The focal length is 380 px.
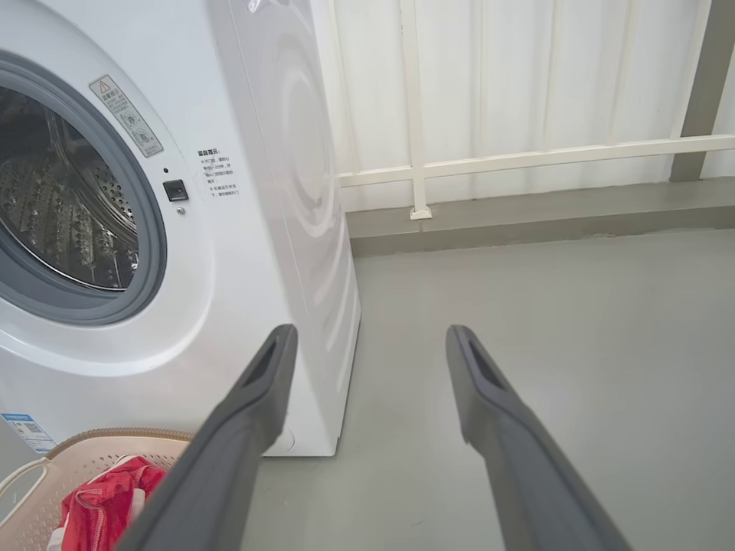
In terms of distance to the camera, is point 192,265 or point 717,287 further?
point 717,287

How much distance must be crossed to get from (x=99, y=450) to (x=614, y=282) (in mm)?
1183

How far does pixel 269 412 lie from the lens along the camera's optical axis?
0.272 feet

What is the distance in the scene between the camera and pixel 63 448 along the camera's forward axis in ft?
1.765

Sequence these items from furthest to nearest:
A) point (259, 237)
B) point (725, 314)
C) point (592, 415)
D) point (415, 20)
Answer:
point (415, 20)
point (725, 314)
point (592, 415)
point (259, 237)

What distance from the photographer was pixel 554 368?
2.447 ft

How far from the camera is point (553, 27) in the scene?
1144 mm

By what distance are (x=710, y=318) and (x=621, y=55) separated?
847mm

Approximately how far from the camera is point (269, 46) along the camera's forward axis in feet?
1.500

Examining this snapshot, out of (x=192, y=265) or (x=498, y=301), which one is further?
(x=498, y=301)

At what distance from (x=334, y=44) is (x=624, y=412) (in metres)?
1.204

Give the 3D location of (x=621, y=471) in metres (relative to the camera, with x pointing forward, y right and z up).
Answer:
(0.538, 0.379, -0.293)

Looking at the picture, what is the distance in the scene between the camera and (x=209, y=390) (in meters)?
0.539

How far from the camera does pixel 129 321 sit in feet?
1.698

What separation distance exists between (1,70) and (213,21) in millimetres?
240

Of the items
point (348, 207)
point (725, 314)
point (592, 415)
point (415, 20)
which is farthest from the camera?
point (348, 207)

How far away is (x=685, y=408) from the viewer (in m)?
0.619

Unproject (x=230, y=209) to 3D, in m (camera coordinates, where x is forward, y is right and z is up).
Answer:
(0.405, -0.147, 0.071)

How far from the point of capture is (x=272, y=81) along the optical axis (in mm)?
460

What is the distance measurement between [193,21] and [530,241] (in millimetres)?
1150

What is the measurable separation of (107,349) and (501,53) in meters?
1.285

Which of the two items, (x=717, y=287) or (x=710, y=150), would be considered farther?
(x=710, y=150)

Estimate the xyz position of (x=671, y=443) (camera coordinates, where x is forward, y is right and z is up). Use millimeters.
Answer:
(565, 476, -263)
